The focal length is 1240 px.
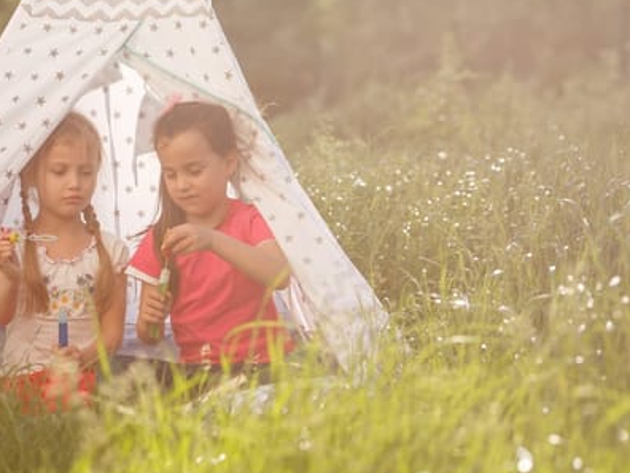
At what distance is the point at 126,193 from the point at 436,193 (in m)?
1.36

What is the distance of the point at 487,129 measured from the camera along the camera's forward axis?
822 centimetres

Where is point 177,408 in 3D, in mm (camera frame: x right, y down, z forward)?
(-351, 439, 3188)

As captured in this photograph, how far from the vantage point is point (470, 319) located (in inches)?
156

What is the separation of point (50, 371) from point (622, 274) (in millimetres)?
1933

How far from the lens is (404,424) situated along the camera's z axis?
2.79m

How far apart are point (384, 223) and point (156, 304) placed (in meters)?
1.29

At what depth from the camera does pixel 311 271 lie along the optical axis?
4188mm

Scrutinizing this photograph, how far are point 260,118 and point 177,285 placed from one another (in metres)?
0.79

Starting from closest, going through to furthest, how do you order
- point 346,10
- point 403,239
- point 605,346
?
point 605,346 < point 403,239 < point 346,10

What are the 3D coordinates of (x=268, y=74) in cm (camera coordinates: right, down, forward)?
(-84, -290, 2225)

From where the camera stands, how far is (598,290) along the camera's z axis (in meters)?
3.33

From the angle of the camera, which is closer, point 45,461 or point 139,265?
point 45,461

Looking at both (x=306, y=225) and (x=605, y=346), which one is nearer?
(x=605, y=346)

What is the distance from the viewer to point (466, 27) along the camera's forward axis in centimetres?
2353

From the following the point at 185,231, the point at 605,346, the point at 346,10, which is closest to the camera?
the point at 605,346

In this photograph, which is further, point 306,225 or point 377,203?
point 377,203

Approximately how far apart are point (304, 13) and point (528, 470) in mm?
25792

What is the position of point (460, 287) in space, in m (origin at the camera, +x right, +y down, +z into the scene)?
(0.51, 0.18, 4.37)

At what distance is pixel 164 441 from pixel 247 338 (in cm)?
152

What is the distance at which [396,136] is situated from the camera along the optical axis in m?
9.85

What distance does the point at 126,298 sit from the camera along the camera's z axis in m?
4.90

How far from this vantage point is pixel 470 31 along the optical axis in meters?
23.5
